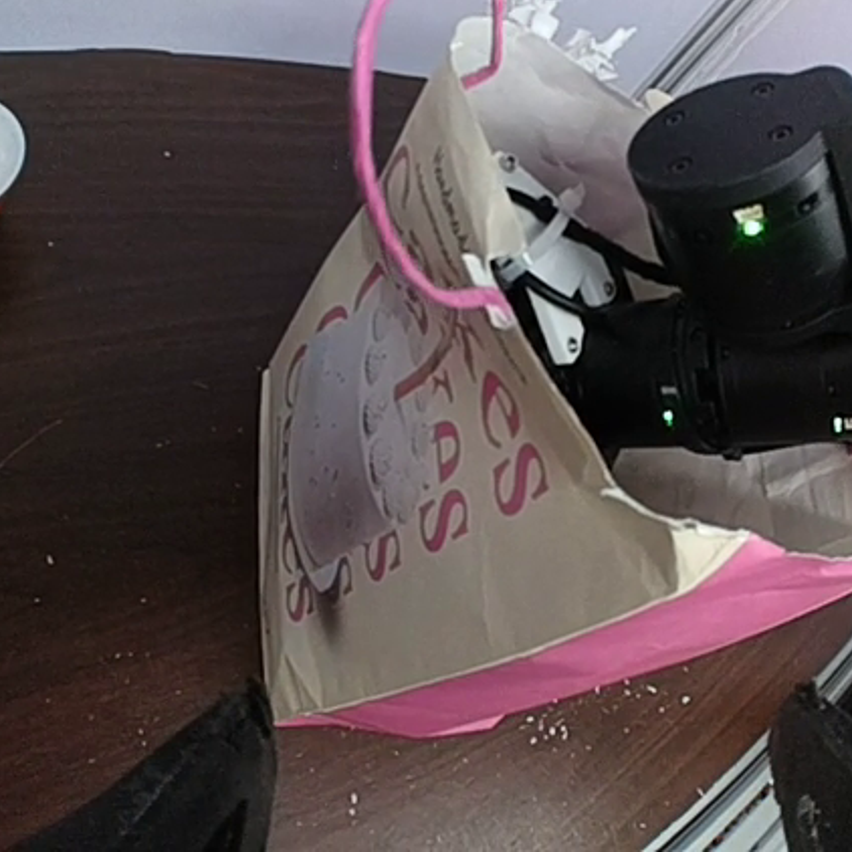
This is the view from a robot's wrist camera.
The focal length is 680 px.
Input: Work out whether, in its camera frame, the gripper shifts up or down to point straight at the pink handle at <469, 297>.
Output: Up
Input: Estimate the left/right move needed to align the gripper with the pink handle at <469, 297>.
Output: 0.015 m to the left
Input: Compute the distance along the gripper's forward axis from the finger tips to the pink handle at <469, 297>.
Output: 0.097 m
